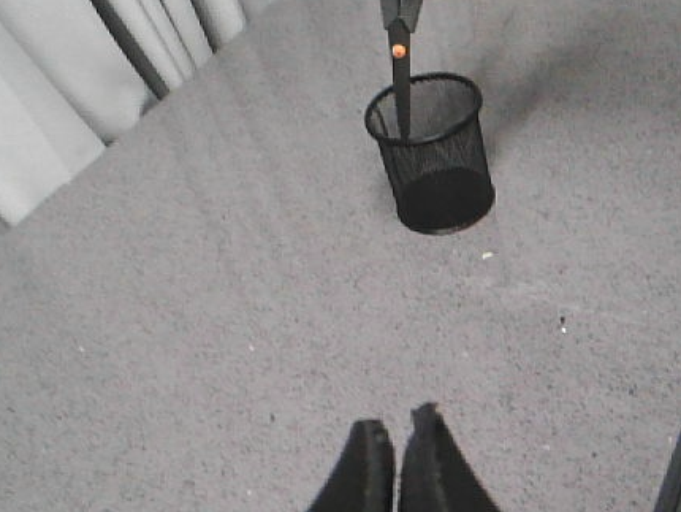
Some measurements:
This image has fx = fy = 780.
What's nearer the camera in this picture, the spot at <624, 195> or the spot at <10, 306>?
The spot at <624, 195>

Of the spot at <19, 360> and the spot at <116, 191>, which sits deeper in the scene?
The spot at <116, 191>

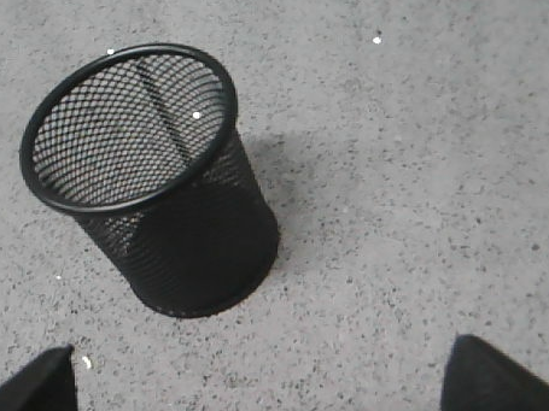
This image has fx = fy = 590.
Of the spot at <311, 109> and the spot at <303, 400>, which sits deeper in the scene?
The spot at <311, 109>

